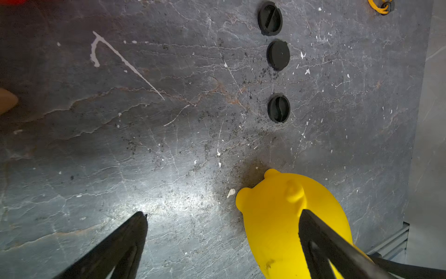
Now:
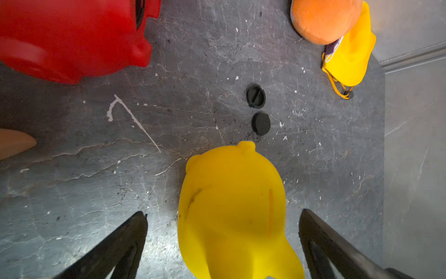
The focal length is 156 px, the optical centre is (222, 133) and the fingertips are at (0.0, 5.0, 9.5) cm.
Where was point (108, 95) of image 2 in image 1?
[85, 32]
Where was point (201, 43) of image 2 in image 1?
out of view
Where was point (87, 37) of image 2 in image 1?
out of view
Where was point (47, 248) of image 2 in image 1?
[70, 205]
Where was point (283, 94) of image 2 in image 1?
[304, 14]
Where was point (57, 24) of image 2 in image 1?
out of view
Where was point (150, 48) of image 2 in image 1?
out of view
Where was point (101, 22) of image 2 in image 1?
out of view
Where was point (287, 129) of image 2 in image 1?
[310, 60]
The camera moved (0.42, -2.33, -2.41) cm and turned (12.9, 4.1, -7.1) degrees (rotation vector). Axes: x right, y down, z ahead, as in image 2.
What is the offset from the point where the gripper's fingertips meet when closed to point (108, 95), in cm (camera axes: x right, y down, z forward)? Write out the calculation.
In image 1: (85, 32)
Lens distortion: small
Without the rotation = (85, 32) rotated by (-12.9, -4.1, 7.1) degrees = (94, 57)
Disparity in y = 57 - 95 = -38 px
Pixels from centre = 57 - 133 = -76 px
Depth = (focal length × move down - pixels from centre × move ahead) / disparity = (156 × (-2.33) - (-76) × (-2.41)) / (-38) = (-363.48 - 183.16) / (-38) = -546.64 / (-38) = 14.4 cm
Right of the camera ≈ -10.5 cm
Down from the camera ≈ -3.3 cm
Offset = (right, down, depth) - fingertips = (-10.5, -3.3, 14.4) - (0.0, 5.0, 9.5) = (-10.5, -8.3, 4.9) cm
If I closed now, would that point be between the fingertips? no
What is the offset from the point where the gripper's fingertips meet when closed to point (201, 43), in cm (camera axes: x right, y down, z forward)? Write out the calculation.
In image 1: out of view, so can't triangulate
Estimated depth ≈ 20.5 cm
Right of the camera ≈ -2.8 cm
Down from the camera ≈ -11.1 cm
Offset = (right, down, depth) - fingertips = (-2.8, -11.1, 20.5) - (0.0, 5.0, 9.5) = (-2.8, -16.1, 11.0) cm
If I closed now, would that point be between the fingertips? no
